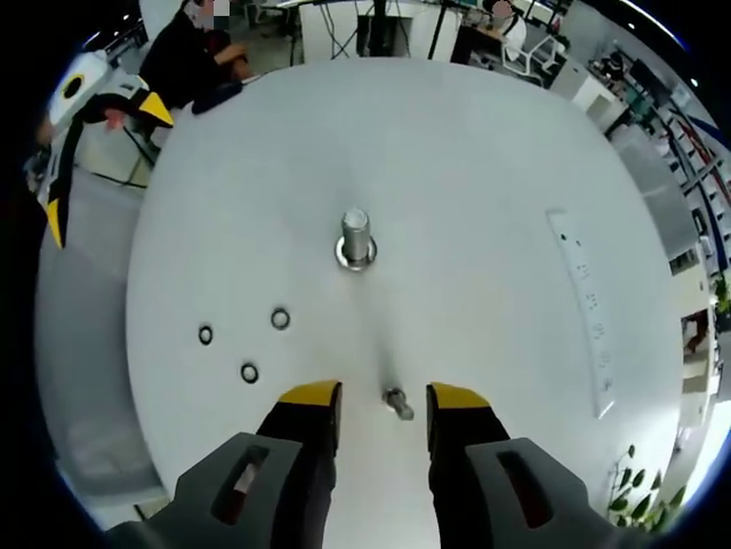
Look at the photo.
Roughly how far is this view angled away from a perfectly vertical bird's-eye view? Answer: 18 deg
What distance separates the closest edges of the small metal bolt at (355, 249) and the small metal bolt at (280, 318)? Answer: 62 mm
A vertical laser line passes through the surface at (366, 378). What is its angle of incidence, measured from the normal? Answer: 0 deg
